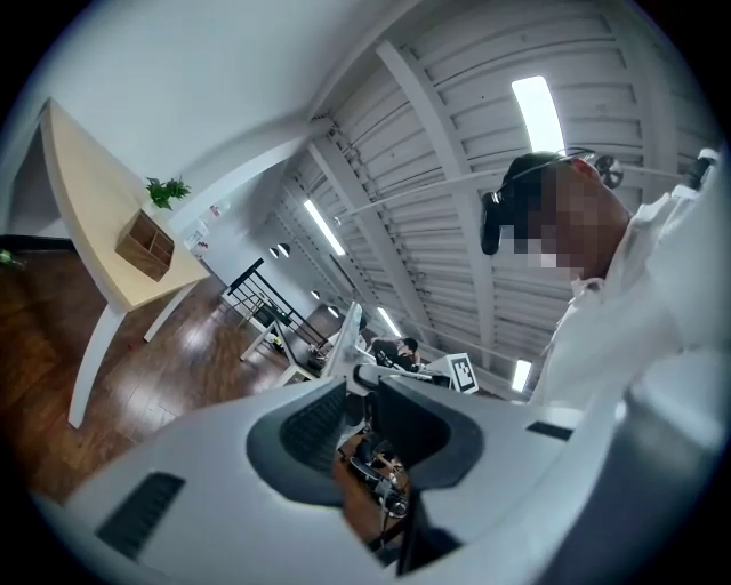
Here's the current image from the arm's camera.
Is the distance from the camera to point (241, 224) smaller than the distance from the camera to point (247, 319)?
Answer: no
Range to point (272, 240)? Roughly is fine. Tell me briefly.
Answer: The depth is 4.1 meters.
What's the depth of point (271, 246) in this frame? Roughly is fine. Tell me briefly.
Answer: It's roughly 4.1 meters from the lens.
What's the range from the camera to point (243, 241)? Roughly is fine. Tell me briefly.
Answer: Approximately 3.7 meters.
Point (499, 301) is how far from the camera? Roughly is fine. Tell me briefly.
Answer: 2.1 meters, roughly.
